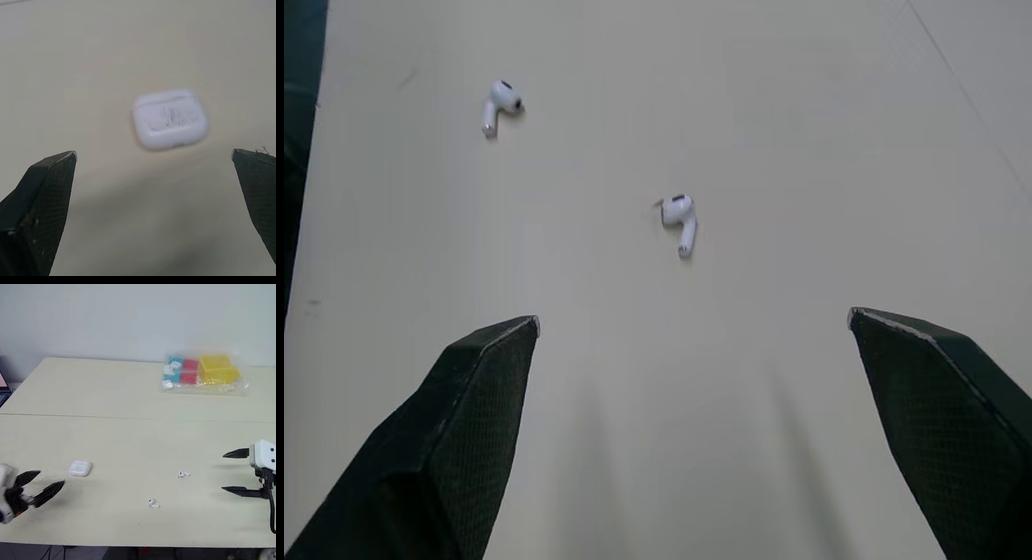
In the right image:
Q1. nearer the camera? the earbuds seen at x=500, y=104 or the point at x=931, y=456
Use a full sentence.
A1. In this photo, of the earbuds seen at x=500, y=104 and the point at x=931, y=456, the one closer to the camera is the point at x=931, y=456.

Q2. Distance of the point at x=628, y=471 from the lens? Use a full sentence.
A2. The point at x=628, y=471 is at a depth of 17.0 cm.

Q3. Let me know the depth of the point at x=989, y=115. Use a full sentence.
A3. The point at x=989, y=115 has a depth from the camera of 29.2 cm.

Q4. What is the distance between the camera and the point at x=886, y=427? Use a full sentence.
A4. The point at x=886, y=427 sits 8.9 cm from the camera.

